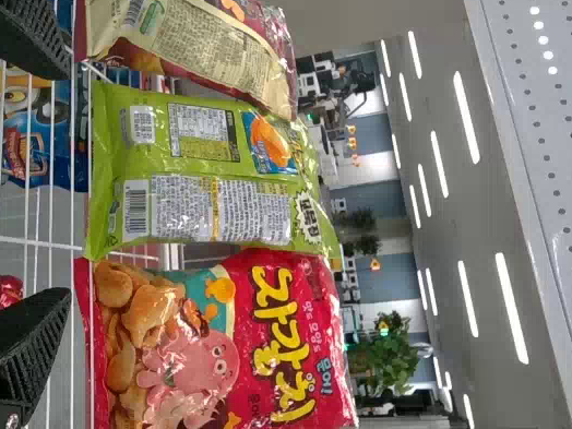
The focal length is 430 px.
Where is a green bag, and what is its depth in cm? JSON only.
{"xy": [192, 168], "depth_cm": 37.2}
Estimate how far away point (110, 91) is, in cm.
38.7
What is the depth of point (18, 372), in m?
0.096
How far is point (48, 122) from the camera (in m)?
0.448
